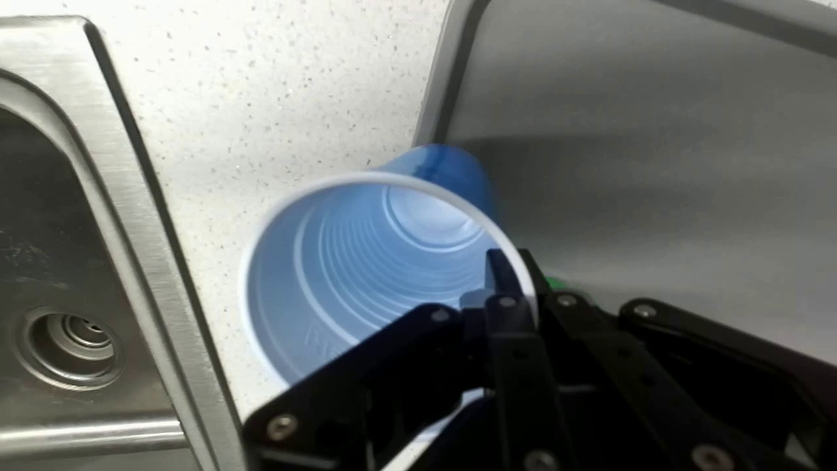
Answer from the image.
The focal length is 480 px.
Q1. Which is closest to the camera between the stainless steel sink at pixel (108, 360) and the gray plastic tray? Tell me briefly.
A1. That would be the gray plastic tray.

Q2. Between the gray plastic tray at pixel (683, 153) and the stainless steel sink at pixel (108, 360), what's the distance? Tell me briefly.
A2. roughly 574 millimetres

